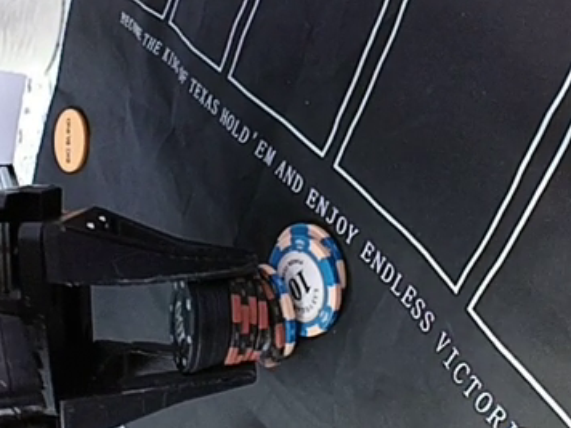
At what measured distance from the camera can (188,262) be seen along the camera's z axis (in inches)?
7.50

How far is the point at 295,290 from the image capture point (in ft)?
0.667

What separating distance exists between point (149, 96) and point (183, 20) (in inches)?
2.17

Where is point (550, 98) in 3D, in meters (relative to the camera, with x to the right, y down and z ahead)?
(0.069, -0.030, 0.129)

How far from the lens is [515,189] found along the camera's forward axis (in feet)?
0.455

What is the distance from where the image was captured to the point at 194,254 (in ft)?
0.636

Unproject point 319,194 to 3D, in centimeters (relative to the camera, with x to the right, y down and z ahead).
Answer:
(1.3, -0.7, 20.5)

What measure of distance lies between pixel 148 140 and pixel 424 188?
0.626 feet

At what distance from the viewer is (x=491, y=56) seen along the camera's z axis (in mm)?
144

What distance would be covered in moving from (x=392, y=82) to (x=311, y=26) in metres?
0.049

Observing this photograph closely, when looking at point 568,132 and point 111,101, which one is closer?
point 568,132

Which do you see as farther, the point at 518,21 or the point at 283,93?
the point at 283,93

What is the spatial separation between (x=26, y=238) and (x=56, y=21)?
13.70 inches

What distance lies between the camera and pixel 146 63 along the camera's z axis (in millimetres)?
309

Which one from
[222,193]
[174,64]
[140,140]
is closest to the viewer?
[222,193]

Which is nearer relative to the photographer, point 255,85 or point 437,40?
point 437,40

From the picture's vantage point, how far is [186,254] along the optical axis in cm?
19.2

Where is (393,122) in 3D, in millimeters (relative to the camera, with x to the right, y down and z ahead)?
(35, -30, 175)

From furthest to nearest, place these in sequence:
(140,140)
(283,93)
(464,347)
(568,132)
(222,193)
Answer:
(140,140)
(222,193)
(283,93)
(464,347)
(568,132)

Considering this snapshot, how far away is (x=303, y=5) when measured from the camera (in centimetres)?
20.6

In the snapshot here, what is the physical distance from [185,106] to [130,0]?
0.100 meters

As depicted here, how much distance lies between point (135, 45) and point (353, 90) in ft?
0.607

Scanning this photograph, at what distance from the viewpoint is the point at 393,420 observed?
7.10 inches
